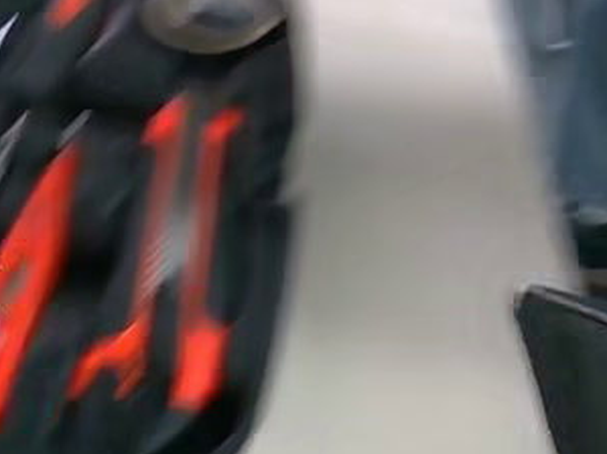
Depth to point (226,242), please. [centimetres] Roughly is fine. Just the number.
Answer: 25
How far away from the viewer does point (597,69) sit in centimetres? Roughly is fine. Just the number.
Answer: 107
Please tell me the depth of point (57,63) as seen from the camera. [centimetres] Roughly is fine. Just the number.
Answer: 29
